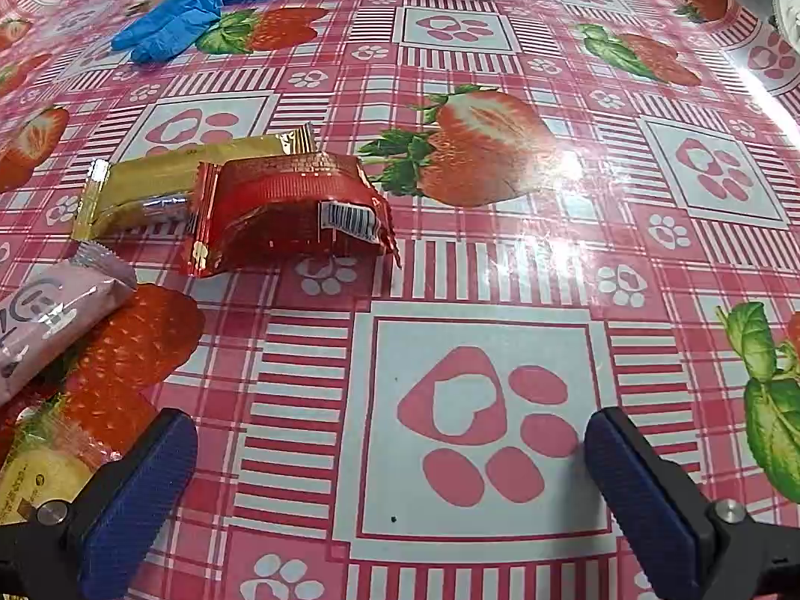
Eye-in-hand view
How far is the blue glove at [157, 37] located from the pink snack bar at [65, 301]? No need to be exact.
roughly 8 inches
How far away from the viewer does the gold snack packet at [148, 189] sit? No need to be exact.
roughly 6 inches
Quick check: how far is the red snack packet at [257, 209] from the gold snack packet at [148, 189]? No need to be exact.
roughly 2 inches
